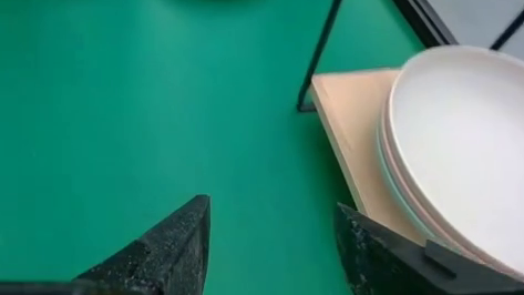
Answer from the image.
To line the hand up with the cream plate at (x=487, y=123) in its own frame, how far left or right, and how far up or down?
right by 202 mm / down by 31 mm

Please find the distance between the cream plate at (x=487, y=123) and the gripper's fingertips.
277 mm

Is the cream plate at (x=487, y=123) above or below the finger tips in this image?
above

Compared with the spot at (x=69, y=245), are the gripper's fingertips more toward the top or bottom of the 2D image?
top

